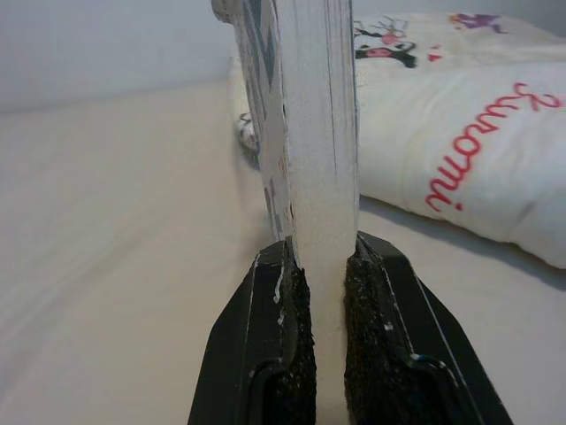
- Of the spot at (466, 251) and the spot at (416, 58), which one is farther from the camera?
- the spot at (416, 58)
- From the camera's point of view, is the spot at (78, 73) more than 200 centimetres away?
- no
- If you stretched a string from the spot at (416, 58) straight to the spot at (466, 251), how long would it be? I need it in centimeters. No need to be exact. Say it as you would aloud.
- forty-two centimetres
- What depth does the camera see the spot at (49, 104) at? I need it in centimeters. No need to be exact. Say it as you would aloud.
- eighty-three centimetres
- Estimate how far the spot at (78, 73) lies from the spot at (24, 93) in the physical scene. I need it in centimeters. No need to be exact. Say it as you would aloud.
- thirteen centimetres
